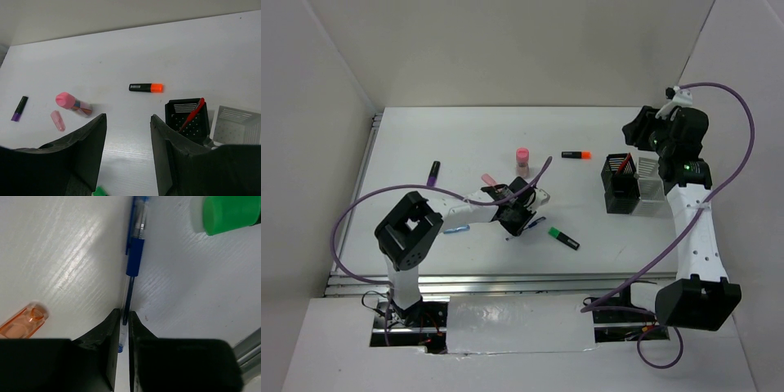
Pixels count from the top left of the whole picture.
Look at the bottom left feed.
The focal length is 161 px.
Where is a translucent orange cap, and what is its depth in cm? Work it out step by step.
Location: (22, 323)
Opposite edges: (15, 314), (32, 335)
Size in the image = sqrt((32 - 15)^2 + (335 - 314)^2) = 27 px
Physical size: about 2.3 cm
Distance from the camera = focal length * physical size / size in the image = 161 * 2.3 / 27 = 13.7 cm
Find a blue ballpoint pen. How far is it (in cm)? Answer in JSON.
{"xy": [134, 257], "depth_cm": 12.3}
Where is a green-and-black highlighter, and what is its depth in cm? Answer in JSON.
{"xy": [228, 212], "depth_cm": 10.6}
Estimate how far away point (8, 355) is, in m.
0.032
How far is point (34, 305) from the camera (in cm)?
14.0
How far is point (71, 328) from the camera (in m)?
0.156
